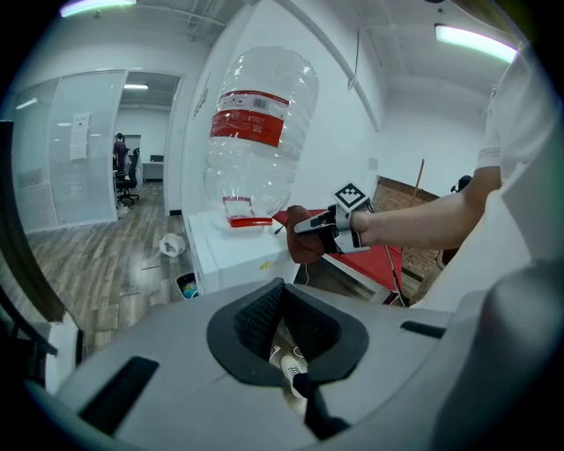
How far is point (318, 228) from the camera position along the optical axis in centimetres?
31.1

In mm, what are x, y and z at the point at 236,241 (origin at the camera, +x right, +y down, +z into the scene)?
(-104, 48, 297)

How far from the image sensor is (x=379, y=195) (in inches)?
79.94

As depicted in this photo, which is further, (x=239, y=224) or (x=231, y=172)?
(x=239, y=224)

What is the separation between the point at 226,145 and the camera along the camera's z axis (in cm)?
22.3

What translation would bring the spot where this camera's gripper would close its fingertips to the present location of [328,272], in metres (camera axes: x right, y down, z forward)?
(0.575, 0.589, 1.439)

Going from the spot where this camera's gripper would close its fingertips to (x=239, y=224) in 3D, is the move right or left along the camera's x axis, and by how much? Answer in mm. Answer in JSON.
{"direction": "left", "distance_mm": 102}

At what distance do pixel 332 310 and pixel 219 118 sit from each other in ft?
1.082

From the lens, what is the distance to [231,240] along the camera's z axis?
29.7 centimetres

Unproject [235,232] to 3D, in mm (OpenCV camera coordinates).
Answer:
(-116, 28, 328)

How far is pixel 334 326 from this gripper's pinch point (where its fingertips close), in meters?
0.058

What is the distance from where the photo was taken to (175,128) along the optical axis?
1.396 metres

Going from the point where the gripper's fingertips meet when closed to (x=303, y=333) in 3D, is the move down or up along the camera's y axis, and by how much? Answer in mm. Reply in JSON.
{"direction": "down", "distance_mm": 27}

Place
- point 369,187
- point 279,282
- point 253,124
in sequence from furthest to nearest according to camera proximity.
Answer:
point 369,187 → point 253,124 → point 279,282

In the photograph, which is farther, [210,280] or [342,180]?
[342,180]

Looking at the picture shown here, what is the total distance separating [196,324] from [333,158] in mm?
1348

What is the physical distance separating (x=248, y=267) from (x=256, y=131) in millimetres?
262

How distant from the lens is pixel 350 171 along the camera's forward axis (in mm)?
1452

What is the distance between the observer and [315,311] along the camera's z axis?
0.068 m

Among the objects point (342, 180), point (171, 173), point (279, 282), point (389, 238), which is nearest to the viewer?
point (279, 282)

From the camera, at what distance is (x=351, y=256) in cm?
53.7

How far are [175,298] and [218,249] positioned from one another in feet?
3.461

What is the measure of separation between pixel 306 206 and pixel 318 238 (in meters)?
0.843

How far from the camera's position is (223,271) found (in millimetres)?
224

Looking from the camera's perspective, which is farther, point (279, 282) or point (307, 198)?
point (307, 198)

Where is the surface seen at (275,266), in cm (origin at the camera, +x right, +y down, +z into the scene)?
(-1.5, 11.3, 32.1)

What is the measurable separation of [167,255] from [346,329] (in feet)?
5.618
